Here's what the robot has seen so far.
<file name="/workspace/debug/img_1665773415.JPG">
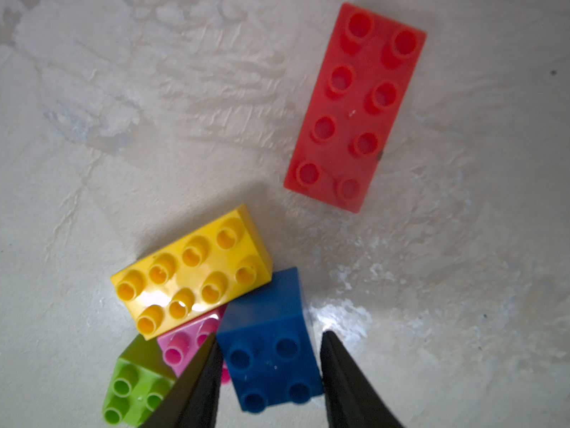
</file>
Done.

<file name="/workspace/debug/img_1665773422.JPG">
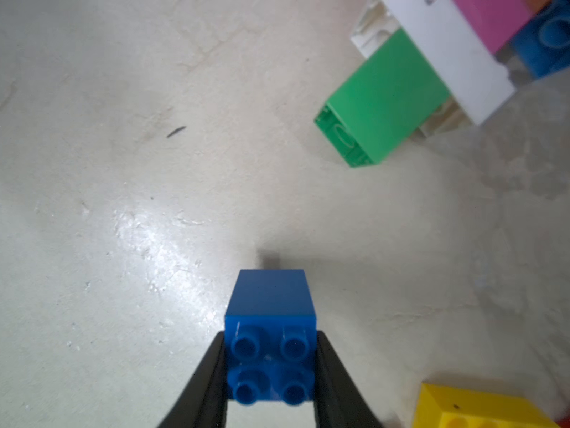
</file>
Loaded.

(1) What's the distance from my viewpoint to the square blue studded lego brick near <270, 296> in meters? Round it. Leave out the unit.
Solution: 0.09
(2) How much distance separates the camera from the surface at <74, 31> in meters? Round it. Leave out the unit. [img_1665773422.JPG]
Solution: 0.11
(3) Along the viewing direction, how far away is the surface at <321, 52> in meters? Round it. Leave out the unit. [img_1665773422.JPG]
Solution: 0.12
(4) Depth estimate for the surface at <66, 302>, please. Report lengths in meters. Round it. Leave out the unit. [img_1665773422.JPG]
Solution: 0.13
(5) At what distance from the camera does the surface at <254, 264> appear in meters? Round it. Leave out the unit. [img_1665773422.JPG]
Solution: 0.13
